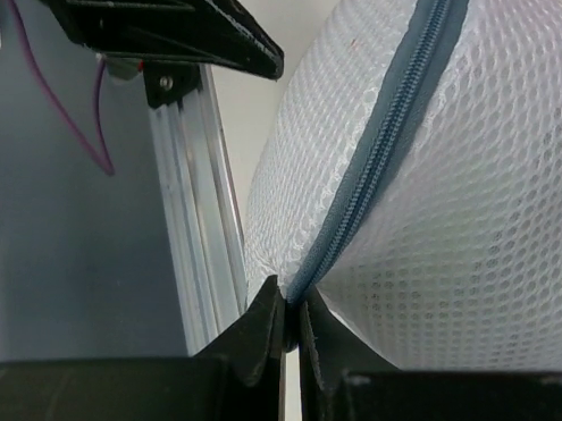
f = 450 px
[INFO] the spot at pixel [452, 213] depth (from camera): 11 centimeters
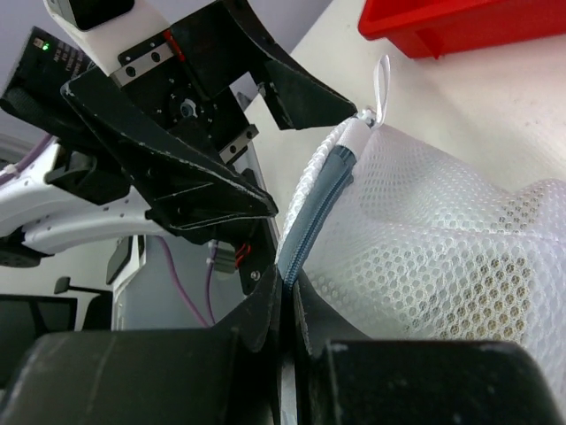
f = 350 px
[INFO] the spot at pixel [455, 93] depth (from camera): 34 centimeters
